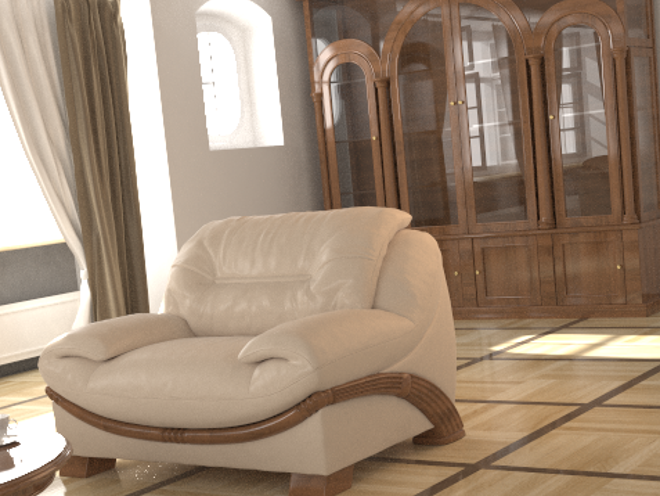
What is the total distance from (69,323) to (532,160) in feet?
10.1

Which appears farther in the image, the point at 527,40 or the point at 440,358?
the point at 527,40

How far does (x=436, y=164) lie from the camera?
8062mm

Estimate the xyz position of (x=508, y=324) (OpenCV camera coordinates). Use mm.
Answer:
(1089, 473, 7563)

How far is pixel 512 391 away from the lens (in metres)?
5.45

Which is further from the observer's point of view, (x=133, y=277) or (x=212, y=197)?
(x=212, y=197)

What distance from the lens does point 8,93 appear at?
666 centimetres

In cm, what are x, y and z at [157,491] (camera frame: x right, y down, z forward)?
(-61, 85, 424)

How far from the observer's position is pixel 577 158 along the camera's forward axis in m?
7.54

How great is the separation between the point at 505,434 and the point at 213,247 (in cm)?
135

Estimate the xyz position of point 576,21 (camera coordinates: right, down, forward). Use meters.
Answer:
(1.45, -1.33, 7.44)

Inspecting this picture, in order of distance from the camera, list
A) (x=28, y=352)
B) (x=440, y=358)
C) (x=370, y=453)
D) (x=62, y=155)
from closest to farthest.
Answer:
1. (x=370, y=453)
2. (x=440, y=358)
3. (x=62, y=155)
4. (x=28, y=352)

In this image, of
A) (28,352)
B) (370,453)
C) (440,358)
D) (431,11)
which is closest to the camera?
(370,453)

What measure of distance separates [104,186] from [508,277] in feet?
8.53

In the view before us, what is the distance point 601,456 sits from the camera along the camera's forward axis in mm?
4170

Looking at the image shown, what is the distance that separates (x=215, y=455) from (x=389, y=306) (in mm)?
829

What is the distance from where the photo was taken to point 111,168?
723 centimetres

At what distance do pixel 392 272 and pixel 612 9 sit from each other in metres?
3.48

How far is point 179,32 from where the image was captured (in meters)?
7.59

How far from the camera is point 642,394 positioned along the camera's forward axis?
514 centimetres

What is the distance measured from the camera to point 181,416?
13.7 feet

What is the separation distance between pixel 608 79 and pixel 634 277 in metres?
1.17

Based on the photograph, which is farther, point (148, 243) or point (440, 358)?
point (148, 243)
